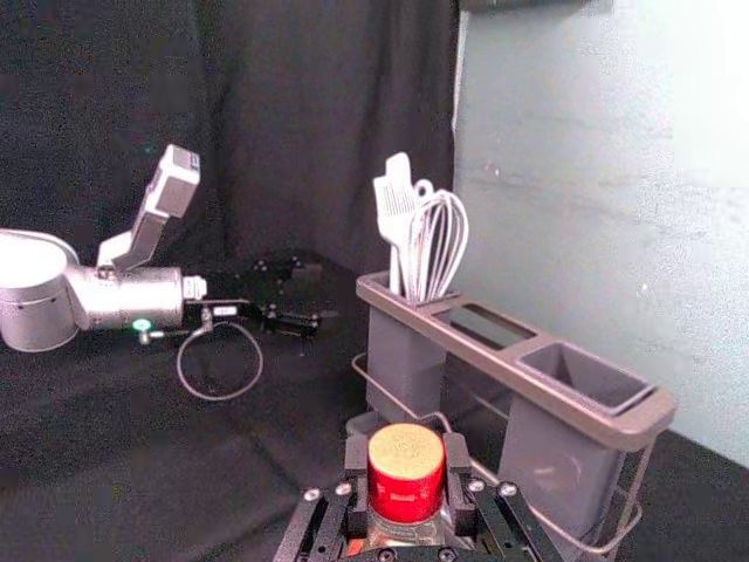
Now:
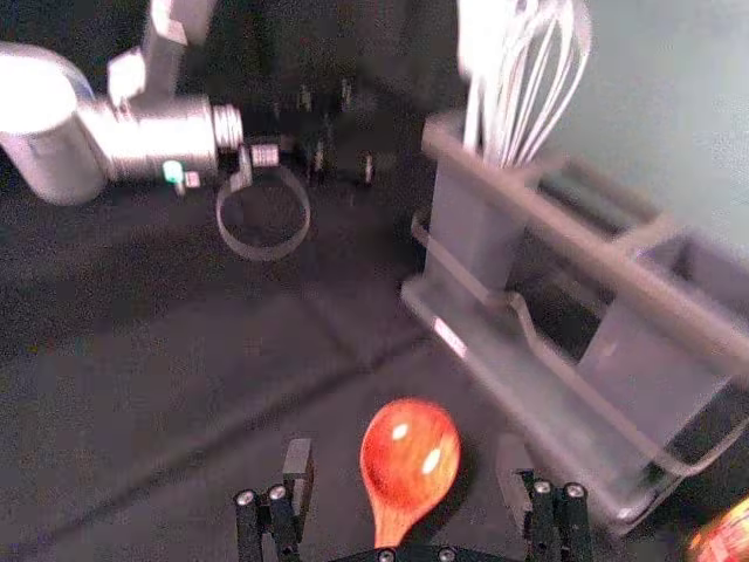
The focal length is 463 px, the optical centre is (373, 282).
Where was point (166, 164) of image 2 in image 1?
[136, 316]
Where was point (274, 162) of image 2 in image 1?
[233, 314]
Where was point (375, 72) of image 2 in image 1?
[324, 251]
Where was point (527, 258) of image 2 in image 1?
[461, 395]
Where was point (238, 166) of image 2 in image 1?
[201, 323]
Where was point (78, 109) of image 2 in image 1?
[66, 272]
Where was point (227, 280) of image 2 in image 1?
[180, 425]
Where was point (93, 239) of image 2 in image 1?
[48, 393]
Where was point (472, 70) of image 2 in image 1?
[389, 234]
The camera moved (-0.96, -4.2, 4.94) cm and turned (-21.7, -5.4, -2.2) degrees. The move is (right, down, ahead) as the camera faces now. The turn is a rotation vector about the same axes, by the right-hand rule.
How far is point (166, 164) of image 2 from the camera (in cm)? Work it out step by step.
Match in image 1: (136, 316)
Lens distortion: small
Without the rotation = (136, 316) rotated by (21.7, 5.4, 2.2) degrees = (182, 130)
Shift in y = 130 - 164 = -34 px
Pixels from centre = 130 - 282 = -152 px
Depth = (focal length × move down - pixels from centre × move ahead) / shift = (463 × (-4.2) - (-152) × 4.94) / (-34) = (-1944.6 - (-750.88)) / (-34) = -1193.72 / (-34) = 35.1 cm
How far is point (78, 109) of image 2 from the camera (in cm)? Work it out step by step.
Match in image 1: (66, 272)
Lens distortion: small
Without the rotation = (66, 272) rotated by (21.7, 5.4, 2.2) degrees = (106, 80)
Shift in y = 80 - 109 = -29 px
Pixels from centre = 80 - 282 = -202 px
Depth = (focal length × move down - pixels from centre × move ahead) / shift = (463 × (-4.2) - (-202) × 4.94) / (-29) = (-1944.6 - (-997.88)) / (-29) = -946.72 / (-29) = 32.6 cm
